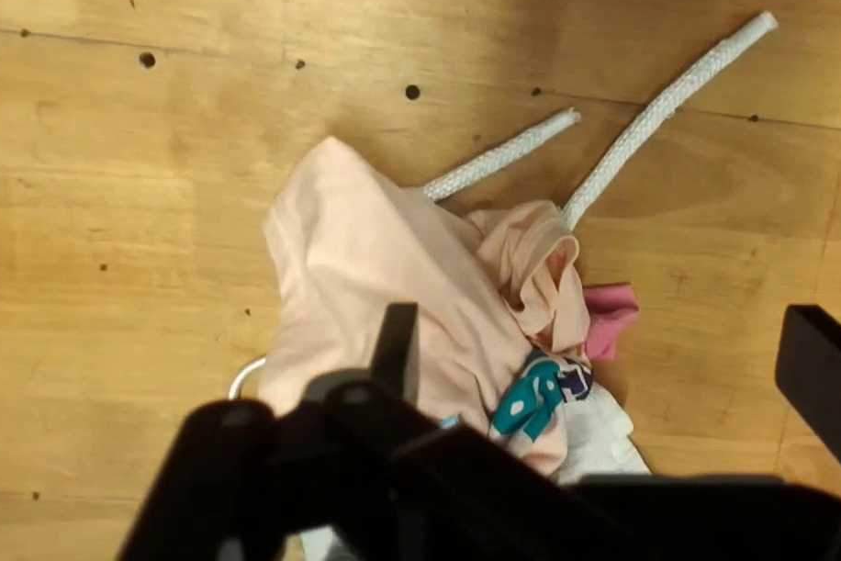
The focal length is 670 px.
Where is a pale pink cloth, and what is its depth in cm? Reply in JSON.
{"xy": [372, 247], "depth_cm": 35.8}
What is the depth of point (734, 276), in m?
0.461
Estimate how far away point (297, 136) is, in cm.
42.1
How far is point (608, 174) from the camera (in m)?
0.435
